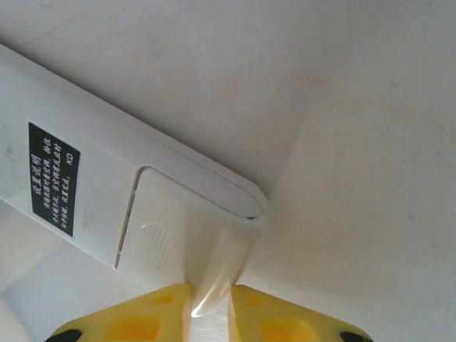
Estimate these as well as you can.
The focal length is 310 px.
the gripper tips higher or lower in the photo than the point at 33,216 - lower
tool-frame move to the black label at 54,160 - left 0.044 metres / up 0.040 metres / forward 0.011 metres
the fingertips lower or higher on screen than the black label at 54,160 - lower
